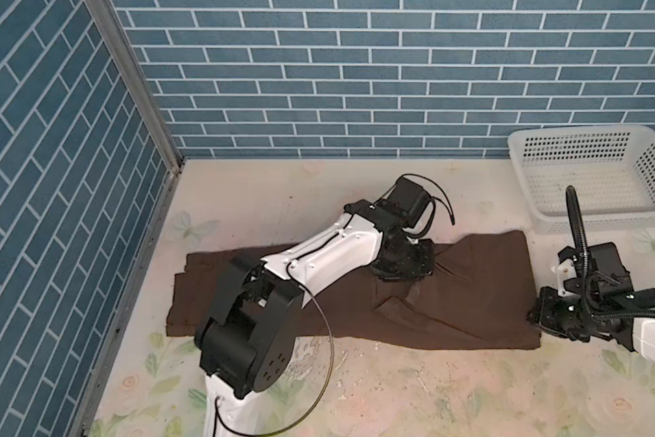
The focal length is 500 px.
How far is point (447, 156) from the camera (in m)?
1.265
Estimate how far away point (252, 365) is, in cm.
52.5
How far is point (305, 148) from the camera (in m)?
1.252
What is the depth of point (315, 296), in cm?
60.4
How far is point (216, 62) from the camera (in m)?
1.060
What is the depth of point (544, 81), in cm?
110.1
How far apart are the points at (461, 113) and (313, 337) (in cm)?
59.8
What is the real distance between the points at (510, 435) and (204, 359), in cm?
53.5
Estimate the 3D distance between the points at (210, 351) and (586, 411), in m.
0.642
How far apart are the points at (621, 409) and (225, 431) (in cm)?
65.3
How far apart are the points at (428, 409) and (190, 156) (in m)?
0.842
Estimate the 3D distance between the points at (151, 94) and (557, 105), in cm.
90.7
